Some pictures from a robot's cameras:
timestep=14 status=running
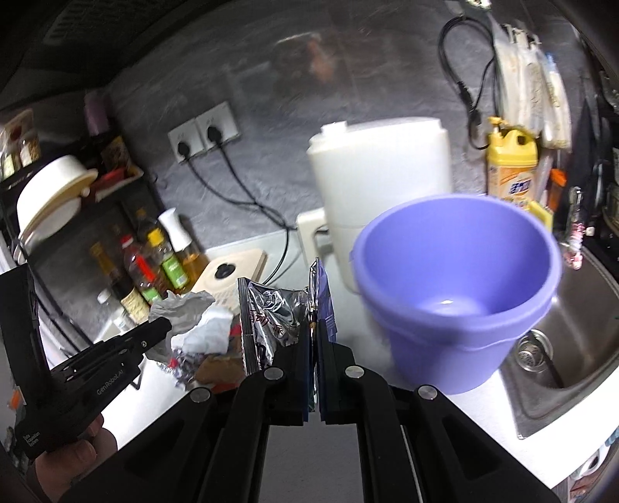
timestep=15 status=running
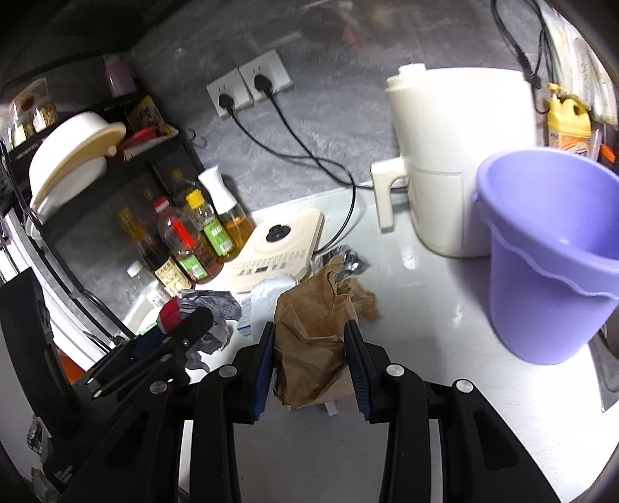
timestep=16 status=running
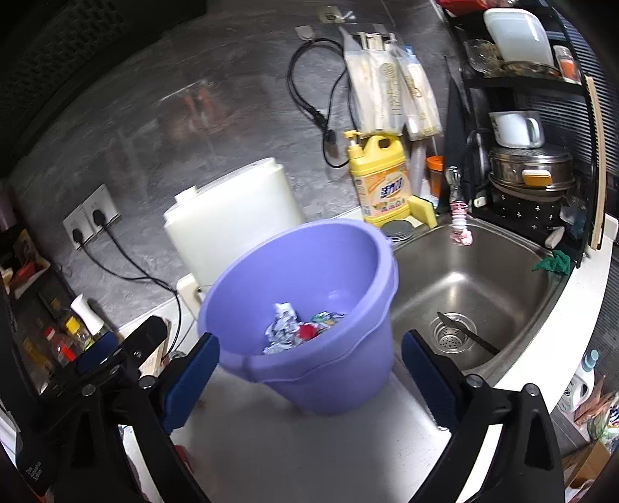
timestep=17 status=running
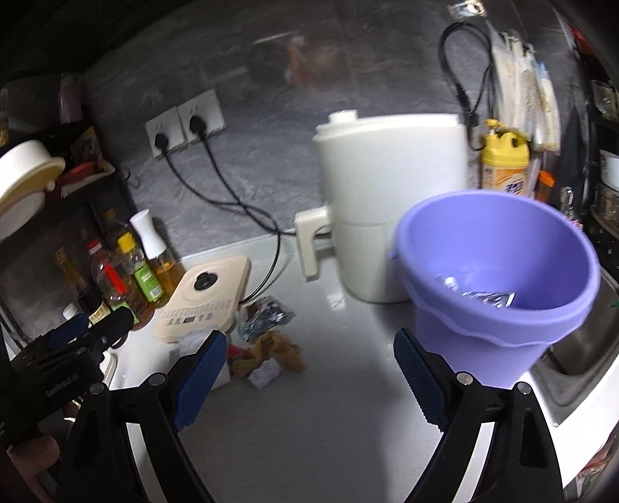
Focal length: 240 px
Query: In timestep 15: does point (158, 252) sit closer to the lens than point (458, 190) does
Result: no
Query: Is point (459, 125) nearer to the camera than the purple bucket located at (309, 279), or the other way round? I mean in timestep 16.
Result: For the purple bucket located at (309, 279) versus point (459, 125), closer to the camera is the purple bucket located at (309, 279).
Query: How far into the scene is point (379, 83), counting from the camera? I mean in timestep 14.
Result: Looking through the camera, point (379, 83) is about 14.1 inches away.
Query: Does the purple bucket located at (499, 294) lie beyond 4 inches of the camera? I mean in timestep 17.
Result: yes
